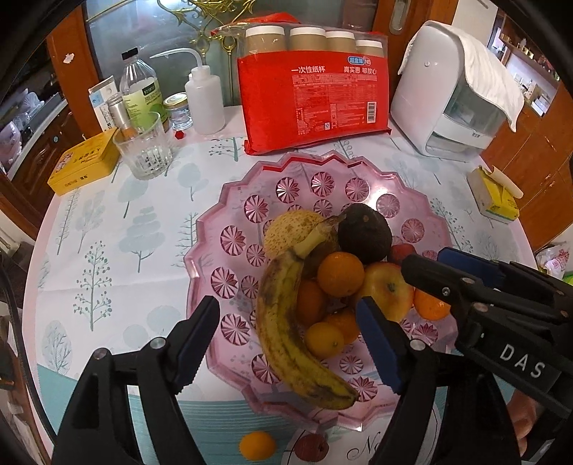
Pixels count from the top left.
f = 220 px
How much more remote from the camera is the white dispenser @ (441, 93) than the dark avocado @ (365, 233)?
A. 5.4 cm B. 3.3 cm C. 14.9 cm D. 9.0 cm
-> A
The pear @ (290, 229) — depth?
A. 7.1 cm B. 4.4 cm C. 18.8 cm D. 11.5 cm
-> C
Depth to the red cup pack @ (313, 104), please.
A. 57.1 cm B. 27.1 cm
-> B
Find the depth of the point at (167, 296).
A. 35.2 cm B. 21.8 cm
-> B
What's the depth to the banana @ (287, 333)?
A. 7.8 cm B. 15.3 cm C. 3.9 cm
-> B
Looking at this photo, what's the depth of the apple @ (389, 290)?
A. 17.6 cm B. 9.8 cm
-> A
